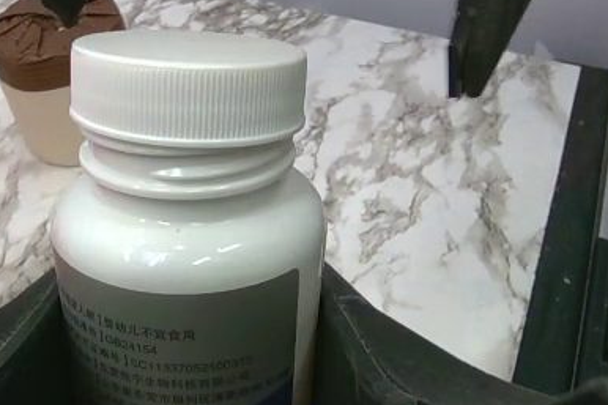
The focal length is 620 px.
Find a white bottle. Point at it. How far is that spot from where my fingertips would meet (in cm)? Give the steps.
Where the fingertips would meet: at (198, 276), depth ≈ 14.9 cm
White bottle: at (191, 229), depth ≈ 9.7 cm
Forward = object depth - fingertip depth = 9.7 - 14.9 = -5.2 cm
Right of the fingertips ≈ 0.1 cm
Down from the fingertips ≈ -1.4 cm
Total distance = √(forward² + right² + down²) = √((-5.2)² + 0.1² + (-1.4)²) = 5.4 cm
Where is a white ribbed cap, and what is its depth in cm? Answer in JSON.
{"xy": [145, 87], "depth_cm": 8.8}
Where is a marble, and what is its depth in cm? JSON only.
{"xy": [435, 186], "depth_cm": 50.3}
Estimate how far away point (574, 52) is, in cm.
66.3
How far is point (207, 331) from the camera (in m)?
0.10
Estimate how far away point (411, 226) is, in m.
0.47
